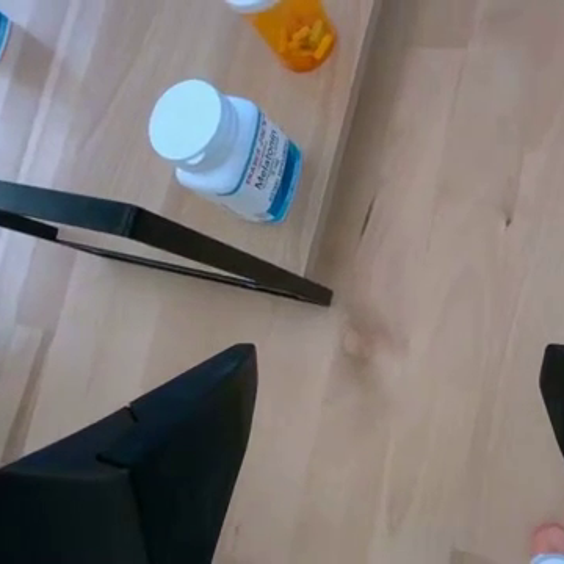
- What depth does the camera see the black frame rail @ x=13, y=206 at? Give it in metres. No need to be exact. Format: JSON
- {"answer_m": 0.18}
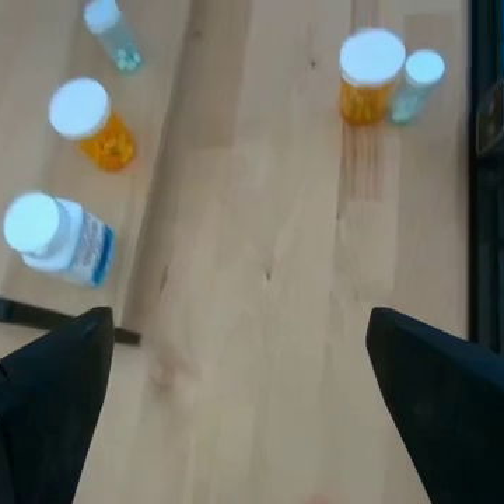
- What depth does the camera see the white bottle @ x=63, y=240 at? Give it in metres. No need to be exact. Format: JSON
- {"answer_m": 0.29}
